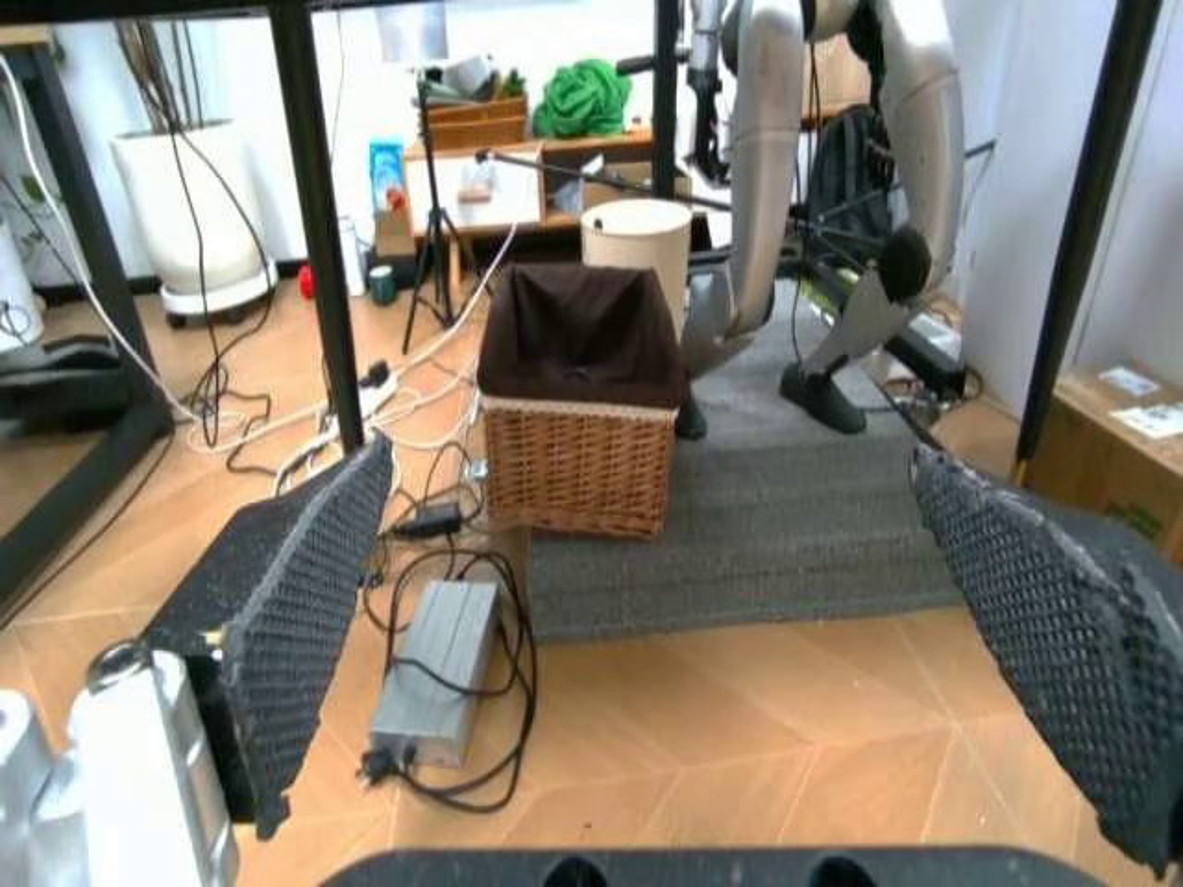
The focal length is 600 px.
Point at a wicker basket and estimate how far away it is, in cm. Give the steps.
Pixel: (577, 466)
Edge pixels: (491, 459), (668, 474)
Apparent size = √((668 - 491)² + (474 - 459)²) = 178 px
Physical size ≈ 28.5 cm
Distance from the camera = focal length × physical size / apparent size = 600 × 28.5 / 178 = 96.1 cm
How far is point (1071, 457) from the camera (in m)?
1.074
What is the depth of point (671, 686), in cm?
93.8
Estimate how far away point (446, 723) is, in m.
0.860
